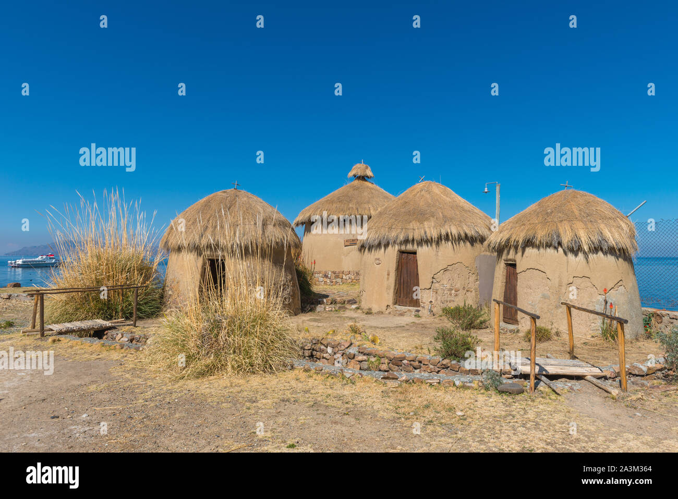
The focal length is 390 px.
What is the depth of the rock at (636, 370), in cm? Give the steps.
Endpoints: (625, 367), (646, 372)
True span ≈ 31.8 cm
Span in pixels = √((646 - 625)² + (372 - 367)²) = 22 px
Depth = focal length × true span / span in pixels = 390 × 31.8 / 22 = 563.7 cm
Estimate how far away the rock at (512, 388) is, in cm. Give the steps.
Endpoints: (497, 387), (524, 390)
True span ≈ 36.4 cm
Span in pixels = √((524 - 497)² + (390 - 387)²) = 27 px
Depth = focal length × true span / span in pixels = 390 × 36.4 / 27 = 525.8 cm
